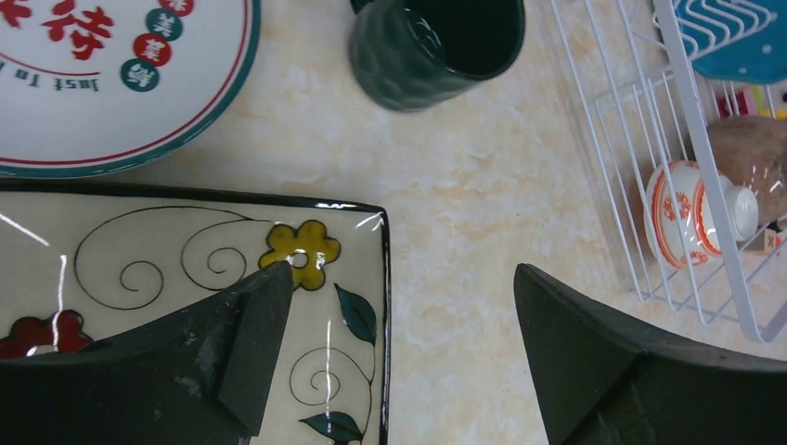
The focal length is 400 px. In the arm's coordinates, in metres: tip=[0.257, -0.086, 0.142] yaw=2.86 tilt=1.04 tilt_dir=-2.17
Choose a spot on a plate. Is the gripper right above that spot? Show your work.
Plate: pixel (123, 71)
Where the gripper would land: (312, 268)
Gap right in the picture: about -0.106 m
Gap up in the picture: about 0.107 m
Picture right, in the arm's axes = (cos(yaw), sin(yaw)) = (cos(2.86), sin(2.86)) = (-0.961, 0.278)
Picture up, in the arm's axes = (-sin(yaw), cos(yaw)) = (-0.278, -0.961)
Move = gap right * picture right + gap up * picture up = -0.106 * (-0.961, 0.278) + 0.107 * (-0.278, -0.961) = (0.072, -0.132) m
Target = tip + move = (0.257, -0.086) + (0.072, -0.132) = (0.329, -0.218) m
Length of the move = sqrt(0.072^2 + (-0.132)^2) = 0.150 m
Lined up (within 0.02 m)? 0.150 >= 0.02, so no
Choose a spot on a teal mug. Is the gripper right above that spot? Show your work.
Teal mug: pixel (417, 39)
Where the gripper would land: (312, 268)
Gap right in the picture: about 0.030 m
Gap up in the picture: about 0.119 m
Picture right, in the arm's axes = (cos(yaw), sin(yaw)) = (cos(2.86), sin(2.86)) = (-0.961, 0.278)
Picture up, in the arm's axes = (-sin(yaw), cos(yaw)) = (-0.278, -0.961)
Move = gap right * picture right + gap up * picture up = 0.030 * (-0.961, 0.278) + 0.119 * (-0.278, -0.961) = (-0.062, -0.106) m
Target = tip + move = (0.257, -0.086) + (-0.062, -0.106) = (0.195, -0.192) m
Length of the move = sqrt((-0.062)^2 + (-0.106)^2) = 0.123 m
Lined up (within 0.02 m)? 0.123 >= 0.02, so no
